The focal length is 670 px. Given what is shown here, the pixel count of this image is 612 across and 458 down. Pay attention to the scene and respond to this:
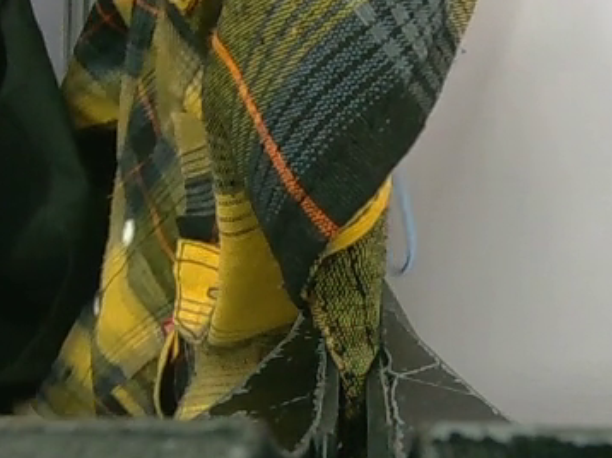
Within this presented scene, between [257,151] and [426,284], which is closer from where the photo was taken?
[257,151]

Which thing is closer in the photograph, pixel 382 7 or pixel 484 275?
pixel 382 7

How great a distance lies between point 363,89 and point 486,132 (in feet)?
1.569

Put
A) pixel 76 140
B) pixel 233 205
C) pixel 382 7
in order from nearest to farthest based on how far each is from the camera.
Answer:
pixel 382 7 → pixel 233 205 → pixel 76 140

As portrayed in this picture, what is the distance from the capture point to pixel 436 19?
0.093 m

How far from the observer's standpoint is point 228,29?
9.8 cm

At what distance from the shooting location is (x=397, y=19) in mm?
89

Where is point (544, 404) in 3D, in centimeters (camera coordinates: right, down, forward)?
(23.4, 17.2, 63.5)

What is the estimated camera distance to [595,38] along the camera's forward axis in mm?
462

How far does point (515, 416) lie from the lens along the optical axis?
0.666 metres

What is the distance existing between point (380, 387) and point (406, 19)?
0.163ft

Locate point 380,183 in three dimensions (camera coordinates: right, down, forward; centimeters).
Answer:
(1.1, -0.7, 10.0)

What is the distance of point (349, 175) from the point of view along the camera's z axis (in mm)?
97

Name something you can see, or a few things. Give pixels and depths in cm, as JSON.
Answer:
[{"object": "shirt", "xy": [315, 103], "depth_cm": 9.3}]

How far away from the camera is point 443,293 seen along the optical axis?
0.656m

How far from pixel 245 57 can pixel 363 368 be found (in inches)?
1.89

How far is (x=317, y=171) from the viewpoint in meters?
0.096
